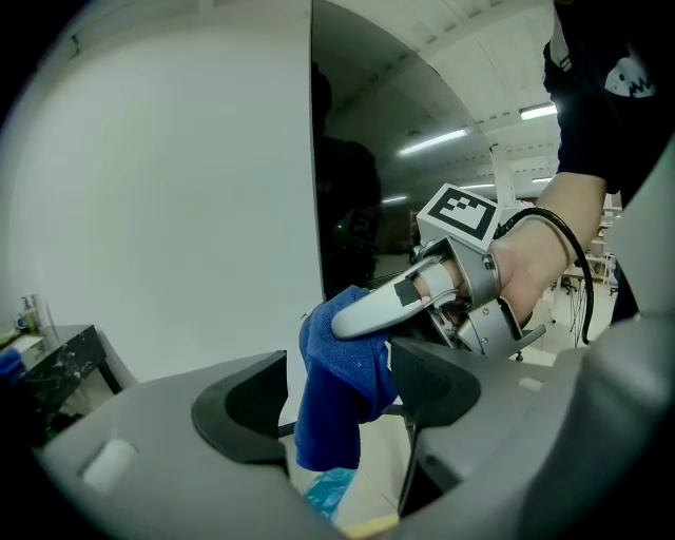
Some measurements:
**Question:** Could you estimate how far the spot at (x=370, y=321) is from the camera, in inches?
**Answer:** Roughly 5.0 inches.

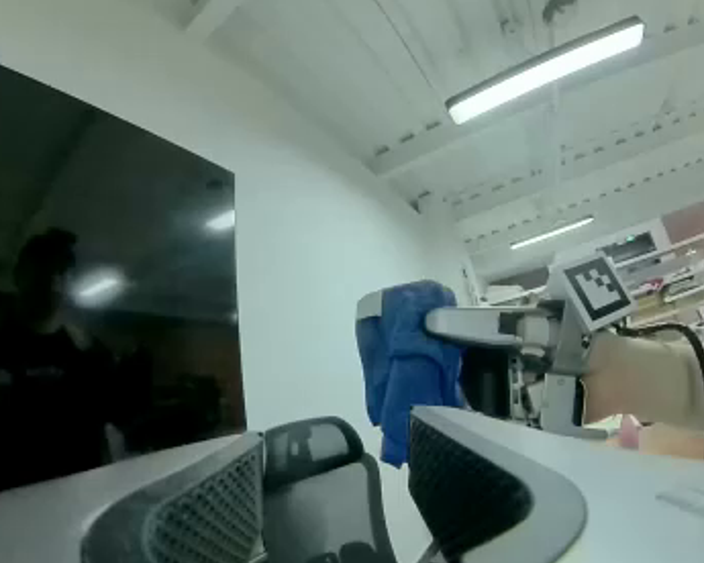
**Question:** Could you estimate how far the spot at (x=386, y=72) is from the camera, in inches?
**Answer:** Roughly 64.2 inches.

